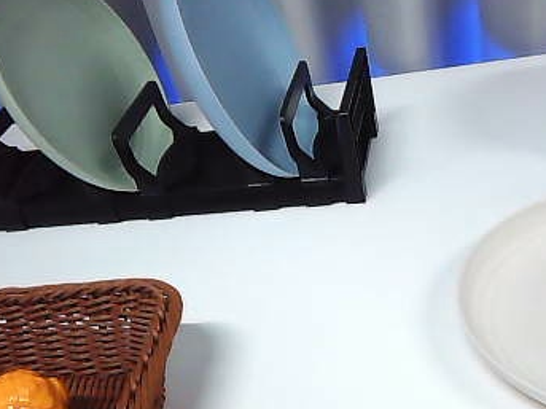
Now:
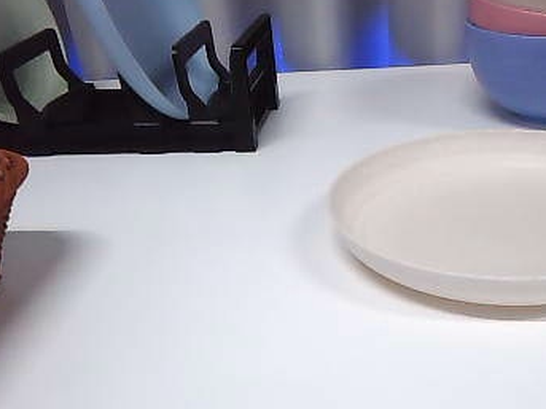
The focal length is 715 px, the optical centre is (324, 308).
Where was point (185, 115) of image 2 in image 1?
[295, 174]
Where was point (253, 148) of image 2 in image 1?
[363, 199]
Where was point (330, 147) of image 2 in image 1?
[437, 190]
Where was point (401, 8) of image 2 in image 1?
[493, 0]
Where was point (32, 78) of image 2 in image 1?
[144, 140]
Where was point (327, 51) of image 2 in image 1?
[417, 51]
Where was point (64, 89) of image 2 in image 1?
[171, 139]
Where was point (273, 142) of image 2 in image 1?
[380, 187]
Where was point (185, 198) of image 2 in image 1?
[307, 271]
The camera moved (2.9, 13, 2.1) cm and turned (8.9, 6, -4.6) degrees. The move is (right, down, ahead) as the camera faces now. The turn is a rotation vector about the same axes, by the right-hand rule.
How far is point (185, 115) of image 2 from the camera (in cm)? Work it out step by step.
Same point in image 1: (295, 174)
Lens distortion: small
Corrected for the turn = (295, 174) rotated by (-8.9, -6, 4.6) degrees = (227, 281)
Disparity in y = 281 - 115 = 166 px
Pixels from centre = 281 - 308 = -27 px
Depth = (focal length * move down - pixels from centre * move ahead) / disparity = (715 * 13 - (-27) * 2.1) / 166 = (9295 - (-56.7)) / 166 = 9351.7 / 166 = 56.3 cm
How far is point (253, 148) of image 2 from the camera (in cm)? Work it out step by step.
Same point in image 1: (363, 199)
Lens distortion: small
Corrected for the turn = (363, 199) rotated by (-8.9, -6, 4.6) degrees = (292, 311)
Disparity in y = 311 - 148 = 163 px
Pixels from centre = 311 - 308 = 3 px
Depth = (focal length * move down - pixels from centre * move ahead) / disparity = (715 * 13 - 3 * 2.1) / 163 = (9295 - 6.3) / 163 = 9288.7 / 163 = 57.0 cm
